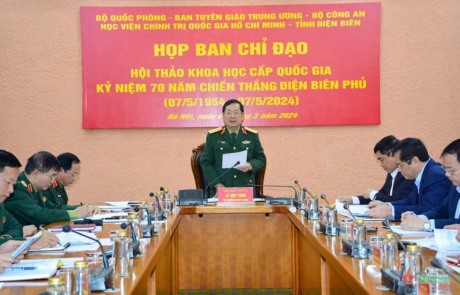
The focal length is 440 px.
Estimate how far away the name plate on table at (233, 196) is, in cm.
317.0
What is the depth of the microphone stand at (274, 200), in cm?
322.3
